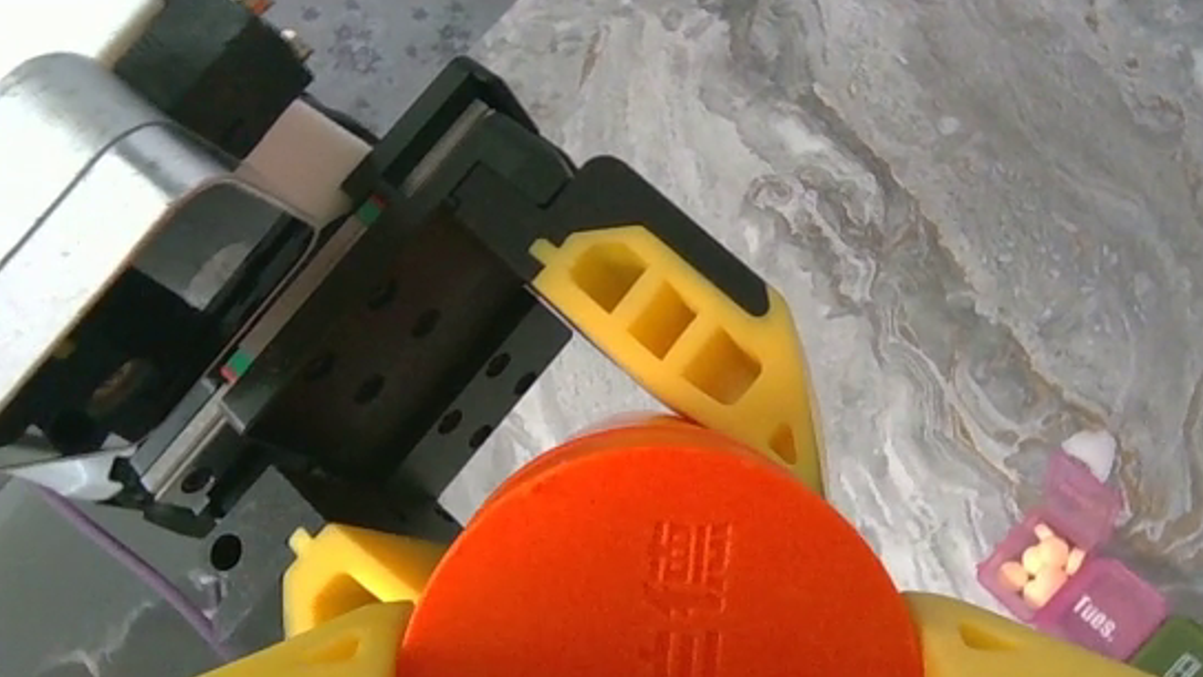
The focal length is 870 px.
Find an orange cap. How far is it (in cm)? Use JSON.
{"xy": [660, 653], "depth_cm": 7.4}
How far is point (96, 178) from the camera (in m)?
0.087
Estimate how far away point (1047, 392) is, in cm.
36.7
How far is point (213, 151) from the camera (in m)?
0.098
